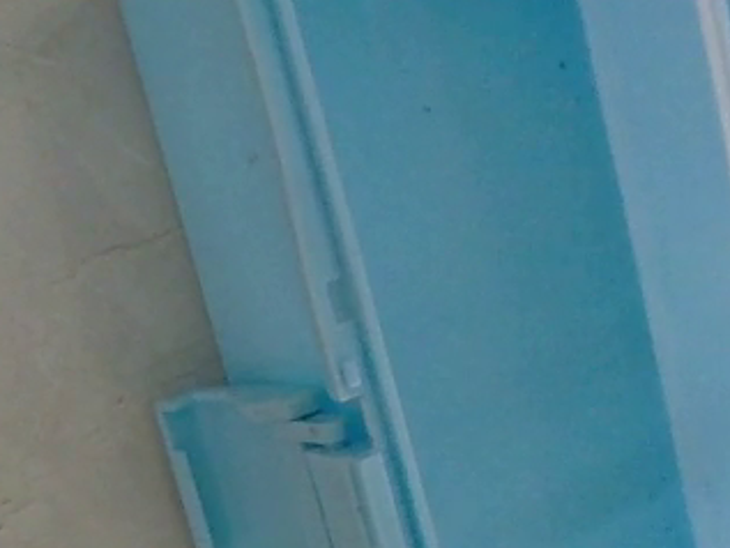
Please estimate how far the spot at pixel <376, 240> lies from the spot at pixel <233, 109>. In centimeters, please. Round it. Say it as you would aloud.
Seven centimetres
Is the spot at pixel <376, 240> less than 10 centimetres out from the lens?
No
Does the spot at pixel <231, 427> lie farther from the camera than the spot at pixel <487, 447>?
No
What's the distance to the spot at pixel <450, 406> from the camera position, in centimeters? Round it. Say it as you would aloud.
Twenty-four centimetres
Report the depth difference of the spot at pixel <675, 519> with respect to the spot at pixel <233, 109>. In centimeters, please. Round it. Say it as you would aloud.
Twelve centimetres
